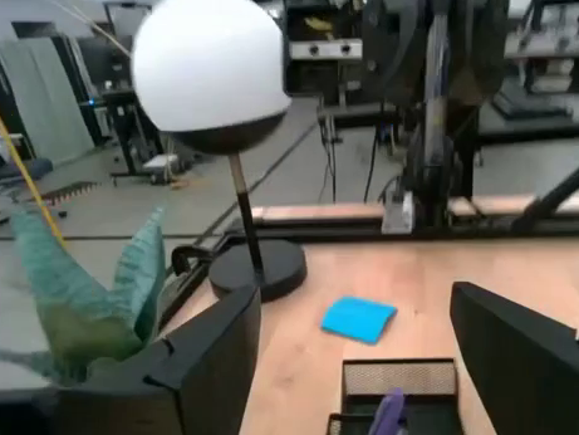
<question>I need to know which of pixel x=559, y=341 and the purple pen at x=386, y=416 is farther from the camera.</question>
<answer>The purple pen at x=386, y=416</answer>
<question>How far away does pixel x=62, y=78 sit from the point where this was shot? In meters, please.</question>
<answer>5.10 meters</answer>
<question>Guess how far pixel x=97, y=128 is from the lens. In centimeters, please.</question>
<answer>562 centimeters</answer>
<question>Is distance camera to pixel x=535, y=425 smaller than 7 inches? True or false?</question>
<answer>True</answer>
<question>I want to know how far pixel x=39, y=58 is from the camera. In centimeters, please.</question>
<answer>496 centimeters</answer>
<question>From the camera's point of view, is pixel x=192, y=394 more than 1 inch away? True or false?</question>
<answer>True</answer>
